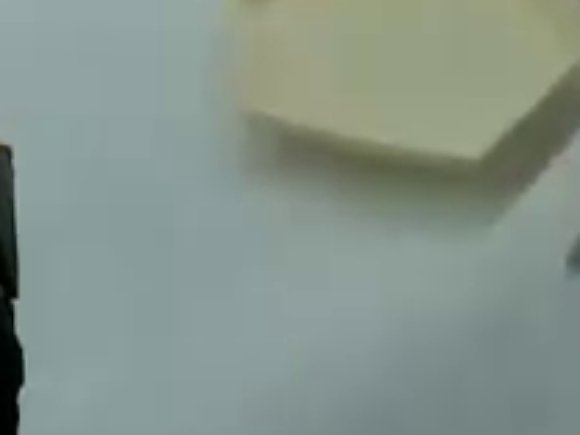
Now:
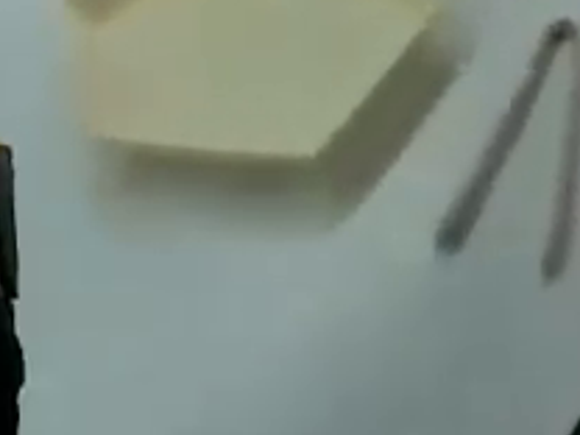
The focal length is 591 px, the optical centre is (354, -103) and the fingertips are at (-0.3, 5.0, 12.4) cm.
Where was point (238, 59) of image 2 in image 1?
[397, 62]
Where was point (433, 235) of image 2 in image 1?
[566, 252]
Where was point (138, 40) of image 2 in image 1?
[298, 29]
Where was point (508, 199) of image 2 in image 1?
out of view
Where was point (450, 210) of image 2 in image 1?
out of view
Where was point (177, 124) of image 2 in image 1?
[334, 112]
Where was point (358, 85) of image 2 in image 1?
[518, 101]
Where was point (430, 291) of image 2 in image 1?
[557, 304]
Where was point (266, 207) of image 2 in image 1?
[413, 204]
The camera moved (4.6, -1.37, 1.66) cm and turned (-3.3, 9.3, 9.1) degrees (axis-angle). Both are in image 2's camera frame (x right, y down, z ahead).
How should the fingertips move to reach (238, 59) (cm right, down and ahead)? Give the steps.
In image 1: (397, 62)
Lens distortion: too large to triangulate
Depth: about 30.8 cm
Right of the camera: about -6.3 cm
Down from the camera: about 8.8 cm
From the fingertips = (right, down, depth) - fingertips = (-6.3, 8.8, 30.8) - (-0.3, 5.0, 12.4) = (-6.0, 3.8, 18.4) cm
Would closing now pinch that exact spot? no
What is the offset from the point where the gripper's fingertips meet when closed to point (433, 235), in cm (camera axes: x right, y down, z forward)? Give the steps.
In image 1: (566, 252)
Lens distortion: too large to triangulate
Depth: about 21.7 cm
Right of the camera: about 3.3 cm
Down from the camera: about 14.2 cm
From the fingertips = (right, down, depth) - fingertips = (3.3, 14.2, 21.7) - (-0.3, 5.0, 12.4) = (3.6, 9.2, 9.3) cm
Would closing now pinch that exact spot? no
